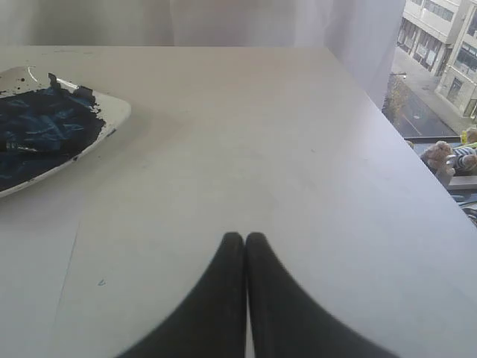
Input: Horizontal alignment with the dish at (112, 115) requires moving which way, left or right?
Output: Left!
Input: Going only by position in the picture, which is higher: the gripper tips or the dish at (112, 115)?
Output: The dish at (112, 115).
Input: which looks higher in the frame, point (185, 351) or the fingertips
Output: The fingertips.
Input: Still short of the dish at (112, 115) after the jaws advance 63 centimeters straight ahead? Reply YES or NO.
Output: NO.
